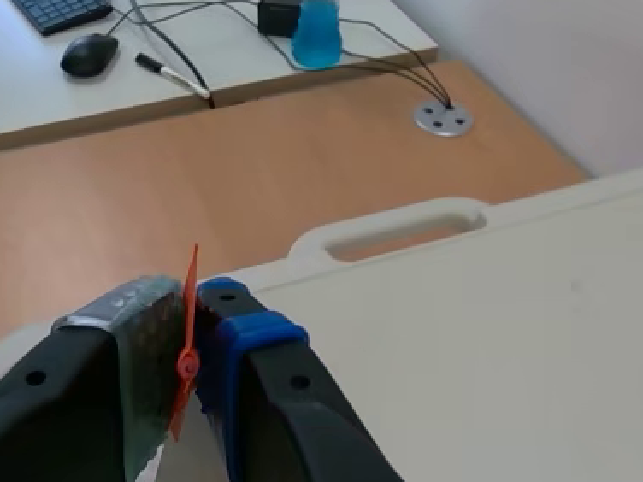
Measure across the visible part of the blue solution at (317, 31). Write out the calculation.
True span ≈ 5.6 cm
Edges: (296, 31), (339, 31)
Span in the image = 339 − 296 = 43 px
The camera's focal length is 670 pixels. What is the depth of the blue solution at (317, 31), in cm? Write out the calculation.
Distance = focal length × true span / span in the image = 670 × 5.6 / 43 = 87.3 cm
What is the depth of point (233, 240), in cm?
69.9
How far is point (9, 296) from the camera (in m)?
0.66
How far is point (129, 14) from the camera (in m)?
0.98
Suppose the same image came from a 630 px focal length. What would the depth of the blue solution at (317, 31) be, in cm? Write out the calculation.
Distance = focal length × true span / span in the image = 630 × 5.6 / 43 = 82.0 cm
